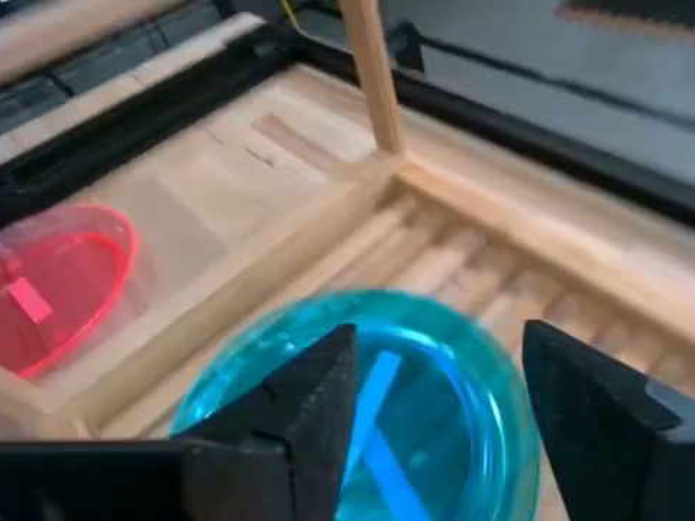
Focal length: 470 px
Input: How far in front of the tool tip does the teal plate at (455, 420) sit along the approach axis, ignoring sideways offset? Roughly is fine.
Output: 3 inches
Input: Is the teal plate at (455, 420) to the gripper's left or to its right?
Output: right
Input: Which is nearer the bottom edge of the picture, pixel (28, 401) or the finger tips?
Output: pixel (28, 401)
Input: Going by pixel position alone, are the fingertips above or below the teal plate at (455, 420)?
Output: above
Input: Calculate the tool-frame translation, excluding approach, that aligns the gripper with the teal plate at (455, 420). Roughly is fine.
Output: right 1 inch, down 3 inches
